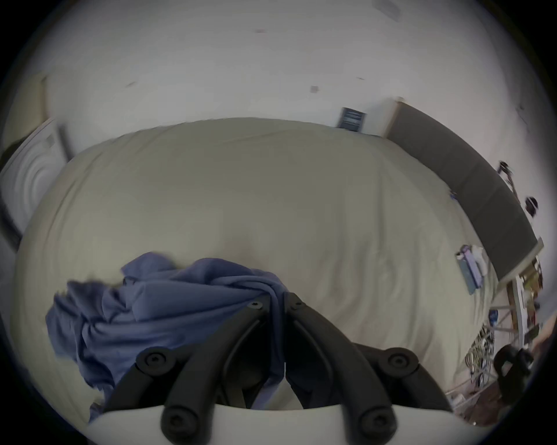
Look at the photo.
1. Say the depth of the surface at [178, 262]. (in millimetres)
206
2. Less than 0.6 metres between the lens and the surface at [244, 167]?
Yes.
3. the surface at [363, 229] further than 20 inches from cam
No.
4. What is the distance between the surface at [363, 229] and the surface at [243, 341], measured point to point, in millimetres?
322
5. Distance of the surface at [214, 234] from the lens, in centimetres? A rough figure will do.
25
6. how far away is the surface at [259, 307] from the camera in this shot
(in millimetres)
87
